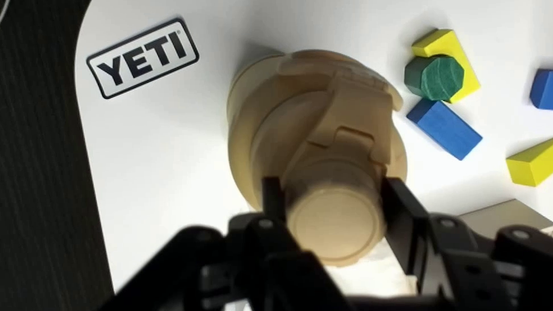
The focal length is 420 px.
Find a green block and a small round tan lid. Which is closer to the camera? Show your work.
Green block: at (433, 74), depth ≈ 36.3 cm
Small round tan lid: at (334, 209), depth ≈ 15.5 cm
Depths: 15.5 < 36.3
Closer: small round tan lid
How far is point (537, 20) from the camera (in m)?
0.39
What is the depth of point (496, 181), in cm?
43.9
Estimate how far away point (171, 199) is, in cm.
44.0
